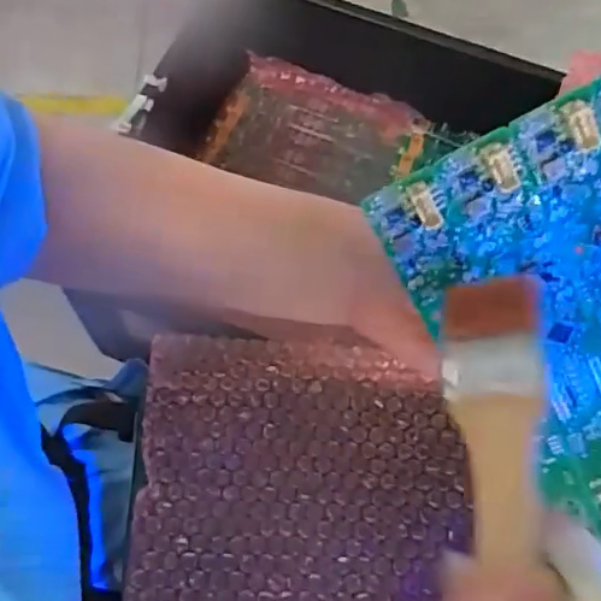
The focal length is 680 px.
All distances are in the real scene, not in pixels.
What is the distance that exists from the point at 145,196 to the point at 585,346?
0.702ft

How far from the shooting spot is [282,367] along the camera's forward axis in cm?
45.9

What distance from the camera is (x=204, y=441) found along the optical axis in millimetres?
432

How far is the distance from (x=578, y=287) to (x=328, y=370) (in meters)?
0.236

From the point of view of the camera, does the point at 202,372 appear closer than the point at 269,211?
No

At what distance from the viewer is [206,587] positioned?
399 mm

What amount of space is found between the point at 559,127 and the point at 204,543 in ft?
1.016

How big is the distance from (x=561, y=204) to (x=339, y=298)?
125mm

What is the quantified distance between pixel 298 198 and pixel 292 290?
0.150ft

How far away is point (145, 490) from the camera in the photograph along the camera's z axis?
0.415 metres

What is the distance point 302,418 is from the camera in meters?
0.442

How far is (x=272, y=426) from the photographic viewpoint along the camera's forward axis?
43.9cm

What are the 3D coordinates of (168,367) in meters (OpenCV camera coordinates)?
(-0.087, 0.045, 0.443)

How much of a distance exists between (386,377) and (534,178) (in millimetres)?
253

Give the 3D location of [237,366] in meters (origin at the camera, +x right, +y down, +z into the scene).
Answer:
(-0.043, 0.045, 0.455)

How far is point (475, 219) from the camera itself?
0.231 metres

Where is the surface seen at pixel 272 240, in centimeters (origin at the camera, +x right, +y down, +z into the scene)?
(-1.4, -2.9, 33.0)

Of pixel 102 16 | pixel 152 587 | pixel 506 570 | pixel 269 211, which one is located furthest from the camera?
pixel 102 16

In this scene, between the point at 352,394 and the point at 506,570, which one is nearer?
the point at 506,570

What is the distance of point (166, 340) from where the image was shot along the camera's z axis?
45.0 centimetres

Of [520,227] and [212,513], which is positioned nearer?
[520,227]

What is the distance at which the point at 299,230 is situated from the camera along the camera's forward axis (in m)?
0.327

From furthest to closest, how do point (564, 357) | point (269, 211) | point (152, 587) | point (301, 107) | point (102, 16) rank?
point (102, 16), point (301, 107), point (152, 587), point (269, 211), point (564, 357)
